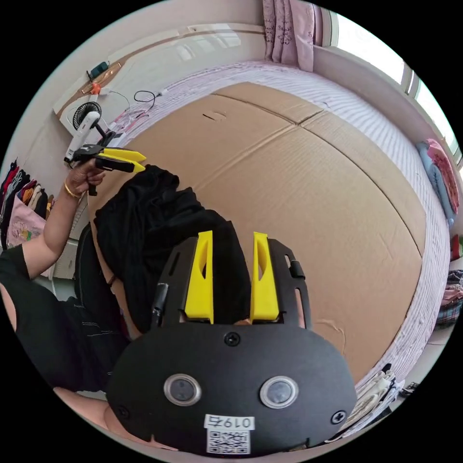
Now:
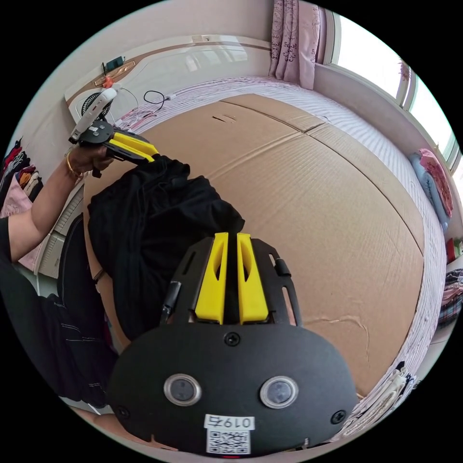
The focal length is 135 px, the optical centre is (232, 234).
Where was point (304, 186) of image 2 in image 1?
[290, 190]
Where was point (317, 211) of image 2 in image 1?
[300, 216]
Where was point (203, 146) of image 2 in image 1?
[193, 150]
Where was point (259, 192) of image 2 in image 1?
[243, 199]
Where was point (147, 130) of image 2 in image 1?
[140, 134]
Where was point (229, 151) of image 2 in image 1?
[217, 155]
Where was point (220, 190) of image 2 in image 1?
[207, 201]
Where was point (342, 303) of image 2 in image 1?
[317, 306]
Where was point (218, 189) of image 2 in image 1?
[204, 201]
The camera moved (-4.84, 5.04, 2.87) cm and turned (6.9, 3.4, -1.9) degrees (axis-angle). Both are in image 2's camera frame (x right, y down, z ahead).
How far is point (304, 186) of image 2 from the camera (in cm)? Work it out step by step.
Match in image 1: (290, 190)
Lens distortion: too large to triangulate
Depth ≈ 28.6 cm
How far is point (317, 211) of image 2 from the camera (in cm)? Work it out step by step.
Match in image 1: (300, 216)
Lens distortion: too large to triangulate
Depth ≈ 25.9 cm
